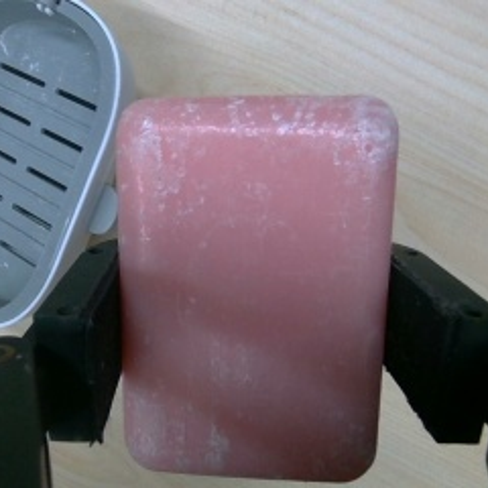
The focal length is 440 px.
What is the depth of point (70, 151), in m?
0.17
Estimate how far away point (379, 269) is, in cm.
7.9
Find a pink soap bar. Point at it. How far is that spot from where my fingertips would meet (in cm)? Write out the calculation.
Where the fingertips would meet: at (245, 269), depth ≈ 11.2 cm
Pink soap bar: at (255, 177), depth ≈ 7.6 cm
Ahead = object depth - fingertip depth = 7.6 - 11.2 = -3.6 cm
Right of the fingertips ≈ -0.1 cm
Down from the fingertips ≈ -1.8 cm
Straight-line distance = √(ahead² + right² + down²) = √((-3.6)² + (-0.1)² + (-1.8)²) = 4.0 cm
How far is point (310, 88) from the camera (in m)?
0.20
